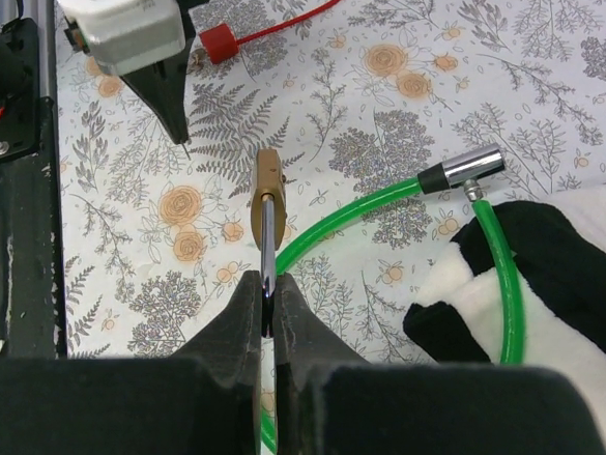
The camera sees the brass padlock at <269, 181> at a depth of 160 millimeters.
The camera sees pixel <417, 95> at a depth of 412 millimeters.
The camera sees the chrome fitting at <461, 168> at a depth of 325 millimeters.
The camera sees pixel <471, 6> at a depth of 449 millimeters.
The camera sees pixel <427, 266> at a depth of 348 millimeters.
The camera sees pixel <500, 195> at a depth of 366 millimeters.
